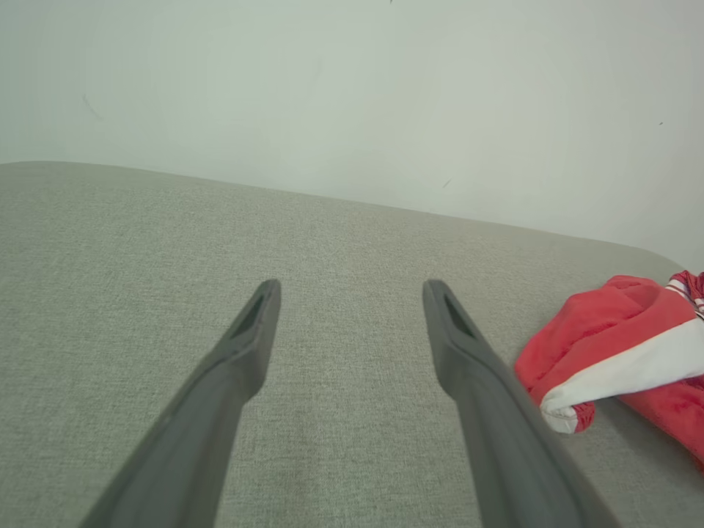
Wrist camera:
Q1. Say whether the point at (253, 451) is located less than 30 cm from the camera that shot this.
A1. yes

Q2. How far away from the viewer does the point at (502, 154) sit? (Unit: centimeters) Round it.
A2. 62 cm

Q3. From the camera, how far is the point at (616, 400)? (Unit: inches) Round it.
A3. 10 in

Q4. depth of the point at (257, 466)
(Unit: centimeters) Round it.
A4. 17 cm

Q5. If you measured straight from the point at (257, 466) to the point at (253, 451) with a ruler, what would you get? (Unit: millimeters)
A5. 7 mm

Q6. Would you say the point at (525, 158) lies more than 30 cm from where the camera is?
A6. yes

